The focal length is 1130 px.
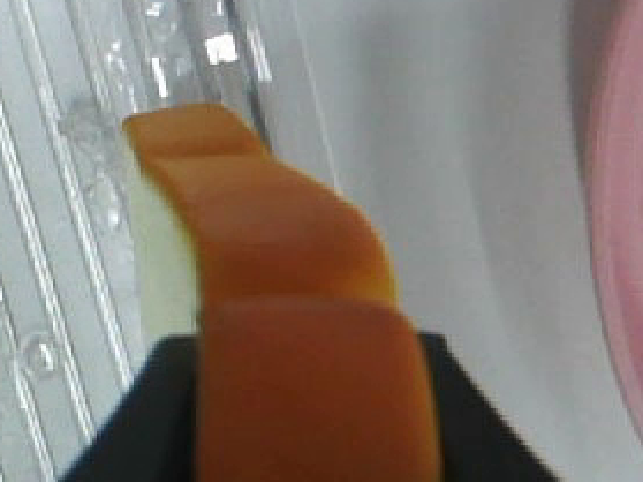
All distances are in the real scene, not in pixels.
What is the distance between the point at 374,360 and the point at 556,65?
14.2 centimetres

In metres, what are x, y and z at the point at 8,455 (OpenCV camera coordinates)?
(-0.066, 0.045, 0.247)

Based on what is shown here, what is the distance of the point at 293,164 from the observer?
226mm

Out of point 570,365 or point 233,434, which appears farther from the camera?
point 570,365

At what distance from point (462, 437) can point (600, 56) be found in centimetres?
14.0

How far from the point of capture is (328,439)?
87mm

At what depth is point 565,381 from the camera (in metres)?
0.237

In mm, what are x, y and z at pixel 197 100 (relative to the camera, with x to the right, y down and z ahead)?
(-25, -28, 224)

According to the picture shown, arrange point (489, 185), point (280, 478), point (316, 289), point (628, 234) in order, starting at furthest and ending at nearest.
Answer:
point (489, 185)
point (628, 234)
point (316, 289)
point (280, 478)

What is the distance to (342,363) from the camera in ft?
0.297

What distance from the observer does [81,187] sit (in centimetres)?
23.0

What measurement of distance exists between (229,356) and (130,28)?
0.143m

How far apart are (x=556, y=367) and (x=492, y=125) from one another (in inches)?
2.04

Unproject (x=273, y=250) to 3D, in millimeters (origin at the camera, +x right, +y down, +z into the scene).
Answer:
(-5, 1, 110)

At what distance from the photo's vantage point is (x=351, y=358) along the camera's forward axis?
0.091 metres

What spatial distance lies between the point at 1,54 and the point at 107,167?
1.21 inches

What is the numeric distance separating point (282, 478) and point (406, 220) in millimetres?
148

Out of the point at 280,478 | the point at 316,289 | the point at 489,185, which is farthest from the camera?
the point at 489,185

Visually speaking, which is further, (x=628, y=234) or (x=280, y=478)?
(x=628, y=234)

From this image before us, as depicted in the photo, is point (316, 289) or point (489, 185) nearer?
point (316, 289)

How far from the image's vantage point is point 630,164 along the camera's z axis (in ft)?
0.666

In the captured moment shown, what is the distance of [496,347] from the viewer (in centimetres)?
23.6

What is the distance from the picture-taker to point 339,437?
0.087 m
